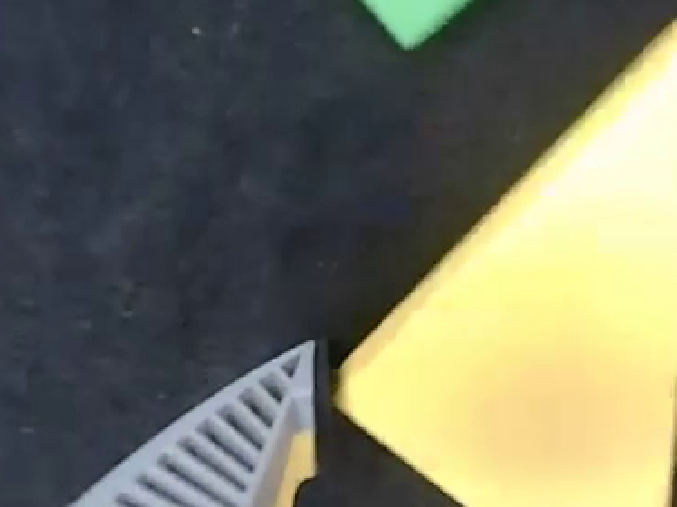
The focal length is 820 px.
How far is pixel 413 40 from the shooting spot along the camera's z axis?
0.096m

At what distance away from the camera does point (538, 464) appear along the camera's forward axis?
4.57 inches

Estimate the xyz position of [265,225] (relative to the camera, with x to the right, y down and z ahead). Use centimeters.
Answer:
(-1.0, -0.4, 11.4)

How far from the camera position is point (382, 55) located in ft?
0.344

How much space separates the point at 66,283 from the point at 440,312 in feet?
0.173

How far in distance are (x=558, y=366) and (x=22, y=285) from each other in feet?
0.247

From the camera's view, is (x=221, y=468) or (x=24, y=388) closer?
(x=221, y=468)

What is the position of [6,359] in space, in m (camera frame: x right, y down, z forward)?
(-0.049, 0.015, 0.123)

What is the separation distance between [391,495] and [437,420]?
2.3 centimetres

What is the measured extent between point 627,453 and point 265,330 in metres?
0.054

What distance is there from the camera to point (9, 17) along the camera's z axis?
0.104 metres

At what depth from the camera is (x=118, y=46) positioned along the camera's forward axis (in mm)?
105

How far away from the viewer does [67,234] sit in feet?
0.377

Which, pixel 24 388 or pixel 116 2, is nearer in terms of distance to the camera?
pixel 116 2

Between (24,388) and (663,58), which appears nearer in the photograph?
(663,58)

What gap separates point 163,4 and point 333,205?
3.4 cm

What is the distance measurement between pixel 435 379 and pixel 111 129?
2.15 inches

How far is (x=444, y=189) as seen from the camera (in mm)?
111

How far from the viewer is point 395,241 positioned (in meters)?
0.114

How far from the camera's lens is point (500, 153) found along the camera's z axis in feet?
0.359

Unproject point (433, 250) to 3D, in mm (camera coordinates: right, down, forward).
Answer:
(13, 0, 115)
